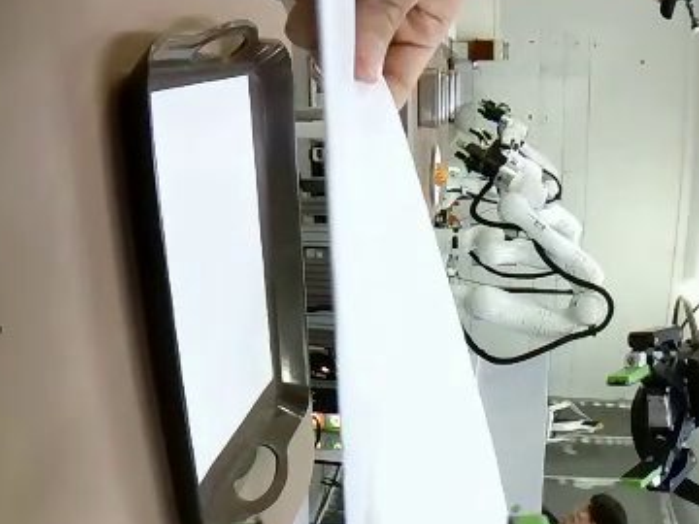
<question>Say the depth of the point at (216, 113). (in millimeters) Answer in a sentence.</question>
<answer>The range from the camera to the point at (216, 113) is 554 millimeters.</answer>
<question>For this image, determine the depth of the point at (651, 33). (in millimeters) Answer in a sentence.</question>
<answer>The range from the camera to the point at (651, 33) is 4678 millimeters.</answer>
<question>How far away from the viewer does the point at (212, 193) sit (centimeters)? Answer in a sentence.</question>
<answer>The estimated depth of the point at (212, 193) from the camera is 55.1 centimeters.</answer>
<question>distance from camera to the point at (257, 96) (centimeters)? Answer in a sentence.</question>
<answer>From the lens, the point at (257, 96) is about 63.4 centimeters away.</answer>
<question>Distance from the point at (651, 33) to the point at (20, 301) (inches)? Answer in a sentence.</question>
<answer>Between the point at (20, 301) and the point at (651, 33), the distance is 206.7 inches.</answer>
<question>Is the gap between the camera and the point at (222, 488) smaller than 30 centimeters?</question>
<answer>No</answer>
